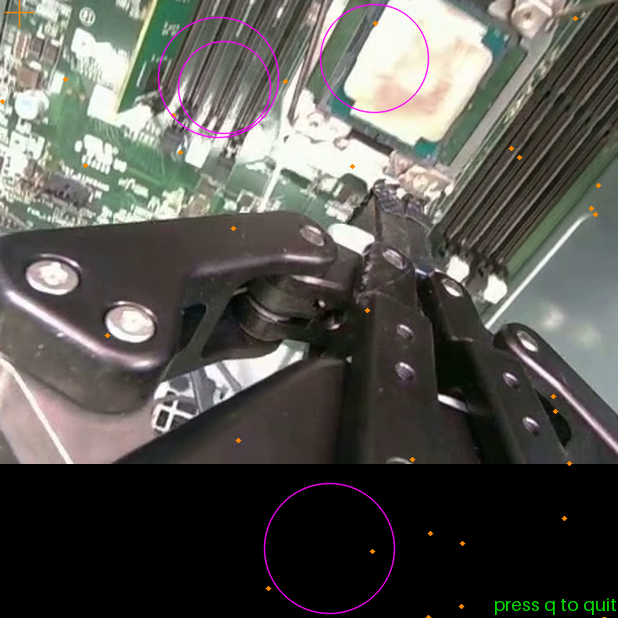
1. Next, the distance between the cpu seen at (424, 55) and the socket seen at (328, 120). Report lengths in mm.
Looks like 42 millimeters.
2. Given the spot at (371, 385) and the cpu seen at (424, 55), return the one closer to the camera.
Pretty sure it's the spot at (371, 385).
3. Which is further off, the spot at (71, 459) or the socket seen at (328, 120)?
My answer is the socket seen at (328, 120).
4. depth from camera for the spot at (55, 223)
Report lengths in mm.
Approximately 239 millimeters.
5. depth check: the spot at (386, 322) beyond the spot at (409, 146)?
no
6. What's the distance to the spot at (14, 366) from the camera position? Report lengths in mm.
68 millimeters.
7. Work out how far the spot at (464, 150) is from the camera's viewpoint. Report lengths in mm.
212 millimeters from the camera.
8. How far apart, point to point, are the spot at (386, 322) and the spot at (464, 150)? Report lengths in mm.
They're about 138 millimeters apart.
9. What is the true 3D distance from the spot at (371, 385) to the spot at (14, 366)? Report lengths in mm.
I get 46 millimeters.
